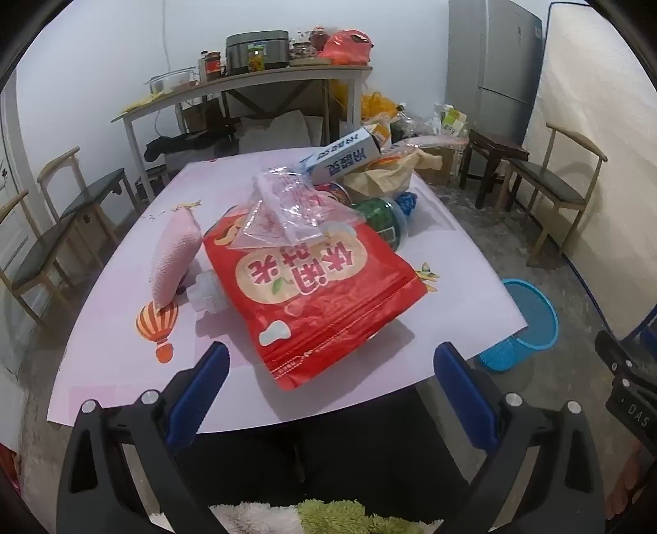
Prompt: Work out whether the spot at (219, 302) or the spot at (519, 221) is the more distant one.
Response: spot at (519, 221)

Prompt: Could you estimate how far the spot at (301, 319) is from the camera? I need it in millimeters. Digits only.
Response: 176

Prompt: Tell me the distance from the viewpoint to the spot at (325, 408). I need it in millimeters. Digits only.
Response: 186

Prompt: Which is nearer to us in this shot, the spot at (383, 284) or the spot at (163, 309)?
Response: spot at (383, 284)

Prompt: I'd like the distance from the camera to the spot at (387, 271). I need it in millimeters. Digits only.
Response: 201

